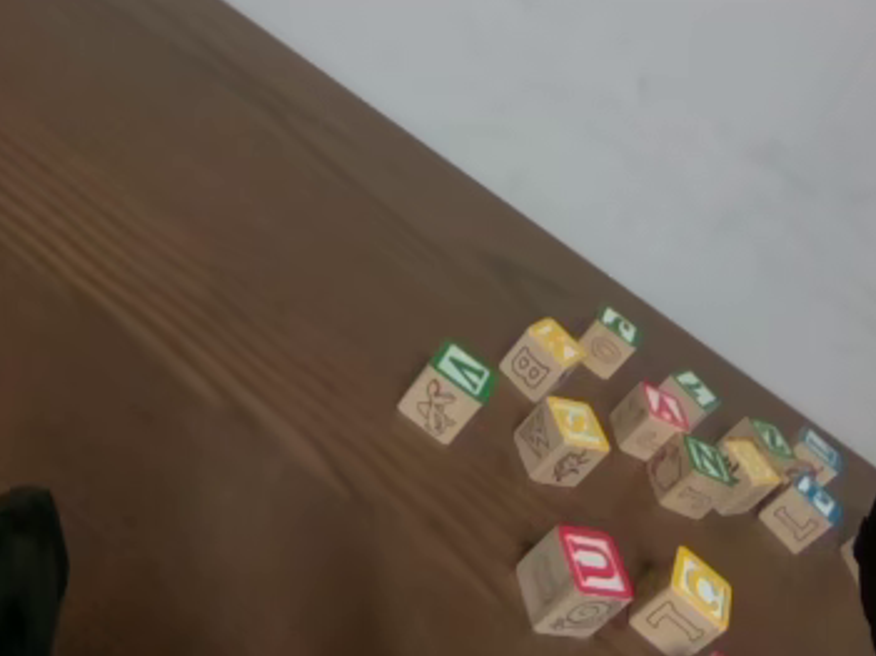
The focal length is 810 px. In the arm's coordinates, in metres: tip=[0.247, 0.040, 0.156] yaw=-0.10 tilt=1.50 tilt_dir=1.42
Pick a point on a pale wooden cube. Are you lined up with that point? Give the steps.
Pale wooden cube: pixel (685, 617)
Going straight down, the gripper lands: below the image
Offset right in the image ≈ 0.205 m
Offset up in the image ≈ 0.146 m
Image right, in the arm's axes = (cos(yaw), sin(yaw)) = (cos(-0.10), sin(-0.10)) = (0.995, -0.100)
Image up, in the arm's axes = (-sin(yaw), cos(yaw)) = (0.100, 0.995)
Move = offset right · image right + offset up · image up = 0.205 · (0.995, -0.100) + 0.146 · (0.100, 0.995) = (0.219, 0.125) m
New position = tip + move = (0.247, 0.040) + (0.219, 0.125) = (0.466, 0.165) m
Length of the move = √(0.219² + 0.125²) = 0.252 m
Lined up (within 0.02 m)? 0.252 ≥ 0.02, so no
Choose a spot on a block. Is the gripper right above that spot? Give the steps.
Block: pixel (575, 582)
Going straight down, the gripper lands: below the image
Offset right in the image ≈ 0.142 m
Offset up in the image ≈ 0.136 m
Image right, in the arm's axes = (cos(yaw), sin(yaw)) = (cos(-0.10), sin(-0.10)) = (0.995, -0.100)
Image up, in the arm's axes = (-sin(yaw), cos(yaw)) = (0.100, 0.995)
Move = offset right · image right + offset up · image up = 0.142 · (0.995, -0.100) + 0.136 · (0.100, 0.995) = (0.155, 0.121) m
New position = tip + move = (0.247, 0.040) + (0.155, 0.121) = (0.402, 0.161) m
Length of the move = √(0.155² + 0.121²) = 0.197 m
Lined up (within 0.02 m)? 0.197 ≥ 0.02, so no
